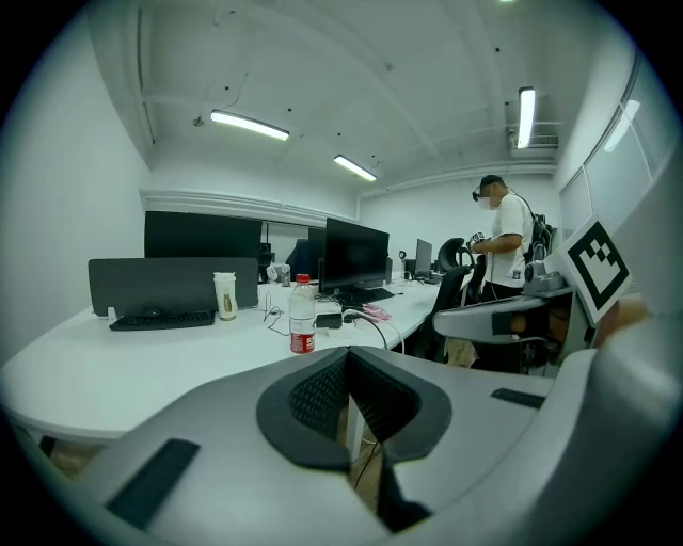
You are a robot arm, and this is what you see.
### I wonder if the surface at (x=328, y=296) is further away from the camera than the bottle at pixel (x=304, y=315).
yes

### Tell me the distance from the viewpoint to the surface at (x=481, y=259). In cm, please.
212.1 cm

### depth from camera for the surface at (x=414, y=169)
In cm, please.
343.3 cm

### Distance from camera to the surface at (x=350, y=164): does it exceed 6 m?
no

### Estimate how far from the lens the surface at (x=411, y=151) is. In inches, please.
114.9 in

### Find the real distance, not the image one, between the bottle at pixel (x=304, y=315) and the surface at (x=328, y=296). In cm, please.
67.0 cm

